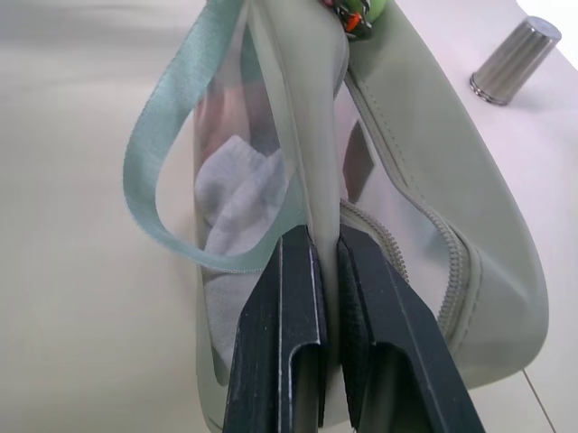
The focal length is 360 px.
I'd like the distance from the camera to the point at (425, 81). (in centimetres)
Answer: Approximately 12.9cm.
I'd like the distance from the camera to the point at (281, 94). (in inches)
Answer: Approximately 4.0in.
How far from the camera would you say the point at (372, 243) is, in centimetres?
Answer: Approximately 7.8cm.
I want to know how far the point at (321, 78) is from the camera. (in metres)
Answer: Approximately 0.106m.
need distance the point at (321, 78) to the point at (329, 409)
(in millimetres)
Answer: Approximately 88mm.
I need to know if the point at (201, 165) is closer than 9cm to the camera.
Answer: No.
